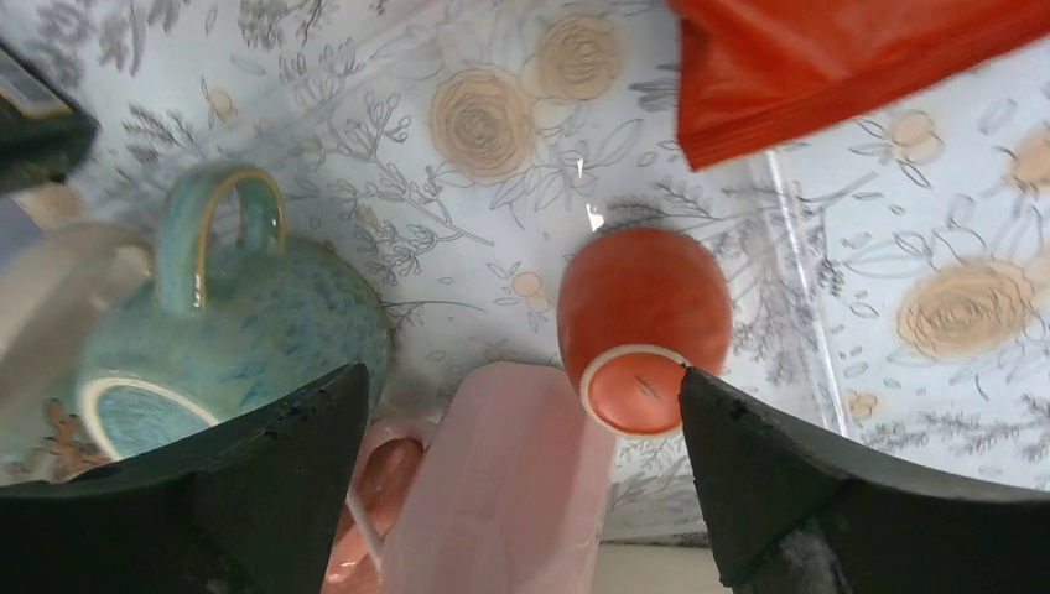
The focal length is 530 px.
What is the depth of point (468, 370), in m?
0.254
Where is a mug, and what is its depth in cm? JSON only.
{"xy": [256, 314], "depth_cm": 18.4}
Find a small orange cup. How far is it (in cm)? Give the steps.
Location: (643, 296)
Edge pixels: (644, 229), (644, 436)
Apparent span = 436 - 229 = 207 px
Physical span ≈ 7.1 cm
Distance from the camera = focal length * physical span / apparent span = 530 * 7.1 / 207 = 18.2 cm
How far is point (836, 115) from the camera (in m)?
0.138
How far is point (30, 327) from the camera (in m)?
0.192
